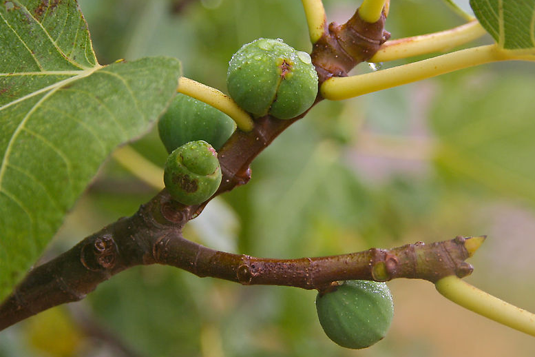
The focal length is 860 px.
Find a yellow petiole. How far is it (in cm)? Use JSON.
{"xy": [216, 101], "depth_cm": 27.7}
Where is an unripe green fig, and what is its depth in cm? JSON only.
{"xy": [272, 79], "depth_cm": 27.9}
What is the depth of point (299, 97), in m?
0.282
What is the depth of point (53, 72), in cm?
26.8
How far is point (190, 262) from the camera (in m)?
0.282
